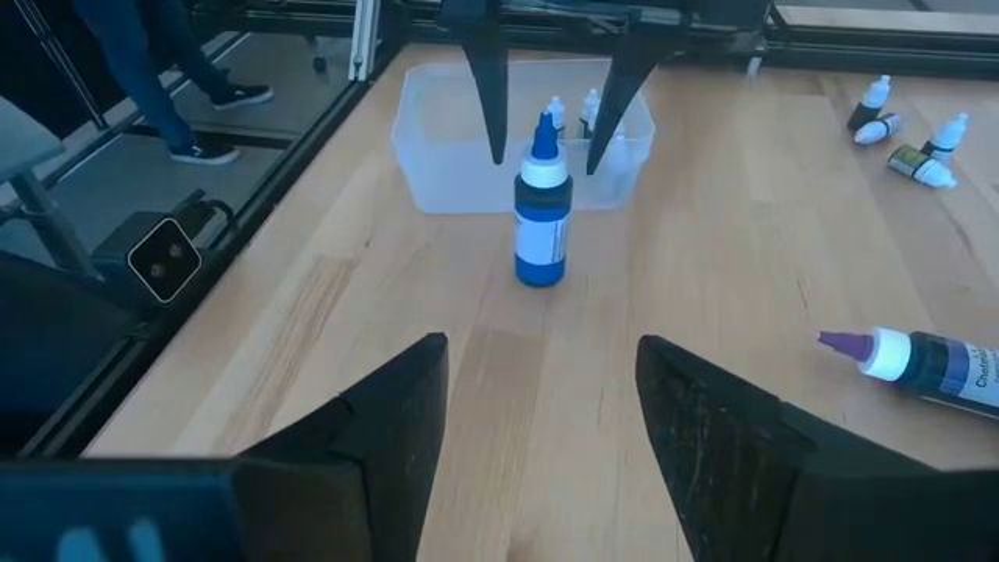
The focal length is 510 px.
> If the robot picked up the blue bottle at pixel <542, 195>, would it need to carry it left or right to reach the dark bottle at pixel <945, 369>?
Right.
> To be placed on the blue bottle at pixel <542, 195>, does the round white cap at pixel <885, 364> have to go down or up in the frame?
Up.
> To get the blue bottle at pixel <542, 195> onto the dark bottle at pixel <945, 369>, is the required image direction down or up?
Down.
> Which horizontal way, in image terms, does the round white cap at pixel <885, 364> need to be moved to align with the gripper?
Left.
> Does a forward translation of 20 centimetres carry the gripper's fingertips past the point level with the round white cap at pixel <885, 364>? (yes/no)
Yes.
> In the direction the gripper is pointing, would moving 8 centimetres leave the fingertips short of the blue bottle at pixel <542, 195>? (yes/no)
Yes.
